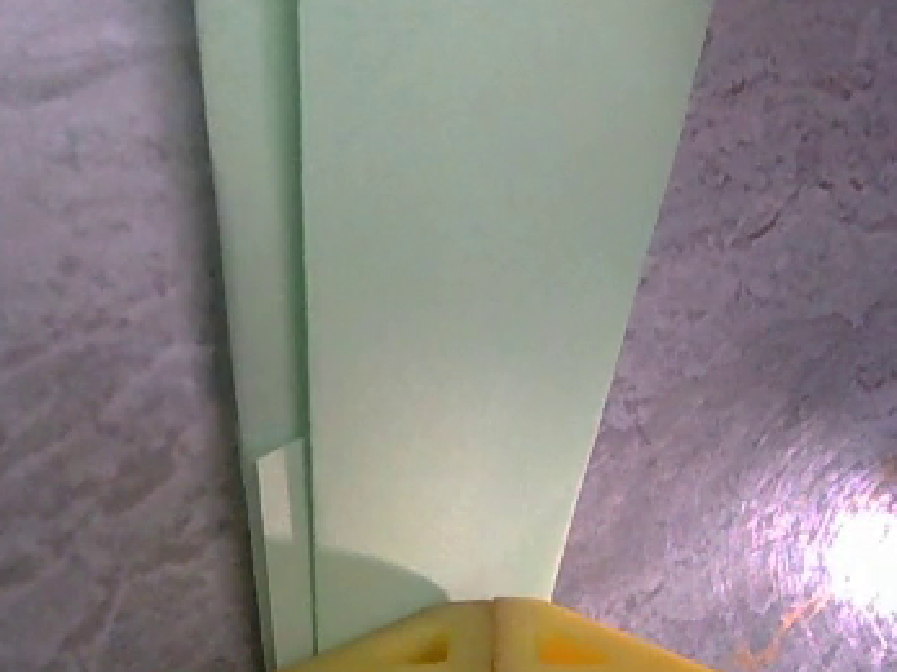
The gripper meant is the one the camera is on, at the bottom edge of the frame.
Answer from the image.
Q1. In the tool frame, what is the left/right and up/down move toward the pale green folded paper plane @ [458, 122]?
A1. 0.002 meters to the left, 0.048 meters up.

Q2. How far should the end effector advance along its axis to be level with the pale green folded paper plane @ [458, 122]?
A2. 0.008 meters.

